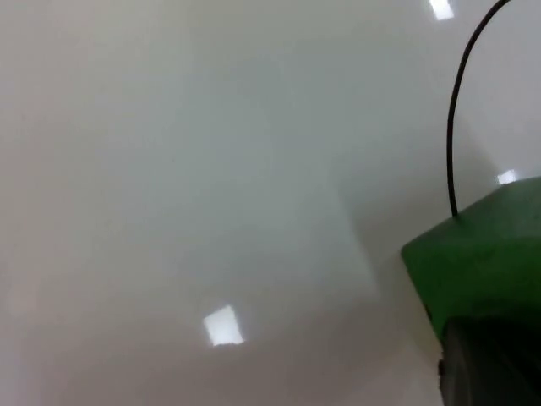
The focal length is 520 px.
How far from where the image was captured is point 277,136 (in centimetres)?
14.4

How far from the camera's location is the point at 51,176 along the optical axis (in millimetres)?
120

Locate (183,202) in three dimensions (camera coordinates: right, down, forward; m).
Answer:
(-0.023, -0.002, 0.131)

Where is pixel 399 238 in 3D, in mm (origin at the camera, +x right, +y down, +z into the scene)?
(37, 8, 154)

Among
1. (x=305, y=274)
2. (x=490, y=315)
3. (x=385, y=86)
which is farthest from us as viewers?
(x=385, y=86)

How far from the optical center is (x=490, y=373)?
0.297 feet

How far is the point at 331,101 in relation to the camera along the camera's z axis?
0.15 meters

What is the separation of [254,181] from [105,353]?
0.06 meters

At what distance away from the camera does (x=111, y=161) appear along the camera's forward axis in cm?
12.5

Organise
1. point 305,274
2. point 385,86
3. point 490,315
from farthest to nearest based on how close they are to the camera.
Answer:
point 385,86 > point 305,274 > point 490,315

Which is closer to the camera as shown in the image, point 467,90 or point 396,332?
point 396,332

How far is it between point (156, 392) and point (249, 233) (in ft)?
0.14

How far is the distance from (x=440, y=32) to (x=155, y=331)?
13.0 centimetres

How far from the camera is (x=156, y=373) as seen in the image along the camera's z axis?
12.2cm

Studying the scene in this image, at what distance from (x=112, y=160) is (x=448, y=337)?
8.8 centimetres

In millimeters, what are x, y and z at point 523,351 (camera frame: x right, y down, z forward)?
(47, 26, 99)

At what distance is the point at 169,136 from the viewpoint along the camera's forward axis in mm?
132

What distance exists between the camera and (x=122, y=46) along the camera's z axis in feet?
0.43

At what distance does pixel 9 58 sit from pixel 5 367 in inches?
2.71

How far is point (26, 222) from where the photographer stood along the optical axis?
0.382ft

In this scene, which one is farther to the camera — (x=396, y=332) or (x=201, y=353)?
(x=396, y=332)

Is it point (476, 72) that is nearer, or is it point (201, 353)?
point (201, 353)

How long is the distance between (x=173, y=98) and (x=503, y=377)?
0.10 metres
